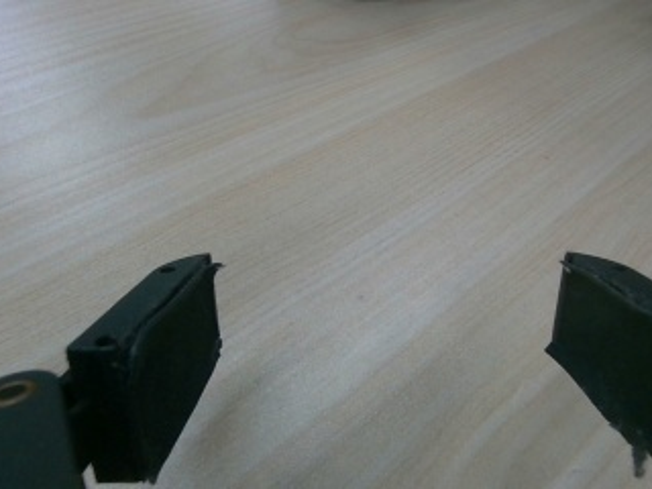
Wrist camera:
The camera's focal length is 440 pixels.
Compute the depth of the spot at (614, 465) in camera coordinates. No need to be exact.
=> Maybe 0.11 m.
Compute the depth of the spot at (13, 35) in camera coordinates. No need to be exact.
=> Maybe 0.21 m.
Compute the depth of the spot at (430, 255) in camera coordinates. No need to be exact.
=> Maybe 0.14 m.
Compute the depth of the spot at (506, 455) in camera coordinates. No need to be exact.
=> Maybe 0.11 m.
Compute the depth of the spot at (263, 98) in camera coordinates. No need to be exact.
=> Maybe 0.19 m.
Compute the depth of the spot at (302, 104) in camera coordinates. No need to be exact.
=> Maybe 0.19 m.
